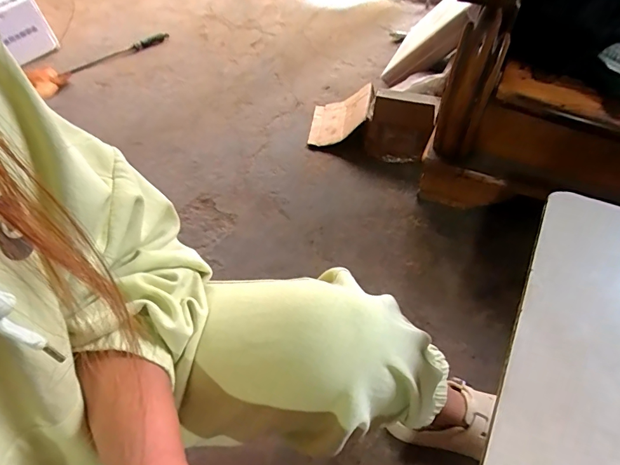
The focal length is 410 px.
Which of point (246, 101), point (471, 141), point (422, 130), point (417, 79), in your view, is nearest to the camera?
point (471, 141)

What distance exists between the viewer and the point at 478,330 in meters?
0.771

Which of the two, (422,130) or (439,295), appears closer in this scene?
(439,295)

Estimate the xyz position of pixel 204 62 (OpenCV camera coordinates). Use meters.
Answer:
(-0.359, -0.580, 1.398)

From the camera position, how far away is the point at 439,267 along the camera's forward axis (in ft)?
2.854

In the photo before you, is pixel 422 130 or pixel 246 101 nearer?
pixel 422 130

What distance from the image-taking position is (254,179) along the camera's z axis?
1.055 metres

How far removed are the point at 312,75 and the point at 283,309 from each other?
3.858 ft

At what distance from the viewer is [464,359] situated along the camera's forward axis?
751 millimetres

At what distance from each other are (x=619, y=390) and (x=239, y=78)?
1274 mm

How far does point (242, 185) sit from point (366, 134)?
337mm

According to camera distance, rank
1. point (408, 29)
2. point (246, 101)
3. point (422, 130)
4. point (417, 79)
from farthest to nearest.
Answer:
point (408, 29)
point (246, 101)
point (417, 79)
point (422, 130)

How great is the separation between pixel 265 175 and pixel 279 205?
0.139 m

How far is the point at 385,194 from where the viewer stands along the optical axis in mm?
984

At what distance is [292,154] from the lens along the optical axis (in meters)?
1.094

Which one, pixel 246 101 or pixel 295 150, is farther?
pixel 246 101

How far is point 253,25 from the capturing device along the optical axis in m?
1.485

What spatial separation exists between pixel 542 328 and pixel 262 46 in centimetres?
129.9

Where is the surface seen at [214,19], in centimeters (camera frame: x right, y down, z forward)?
(-35.1, -78.3, 150.4)

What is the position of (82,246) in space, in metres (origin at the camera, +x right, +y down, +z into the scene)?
(-0.147, 0.009, 0.263)

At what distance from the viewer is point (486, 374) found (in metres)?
0.717

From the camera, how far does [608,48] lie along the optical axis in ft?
2.129

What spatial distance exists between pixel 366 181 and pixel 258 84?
0.526 meters
